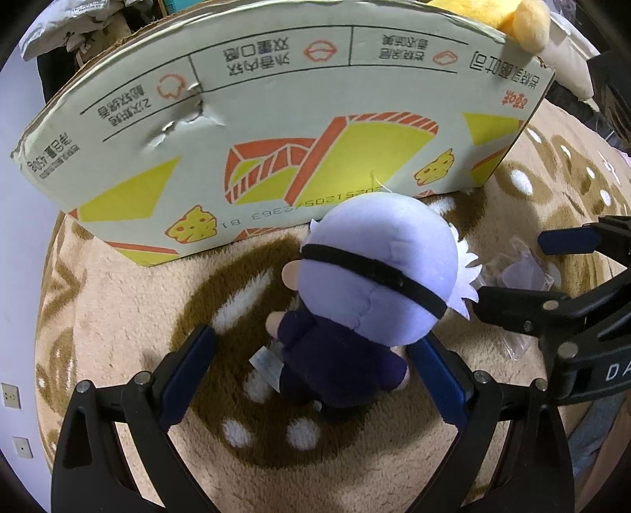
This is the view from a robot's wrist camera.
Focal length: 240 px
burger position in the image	Not in frame
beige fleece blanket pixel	[118, 284]
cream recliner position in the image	No cream recliner in this image
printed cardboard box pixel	[275, 118]
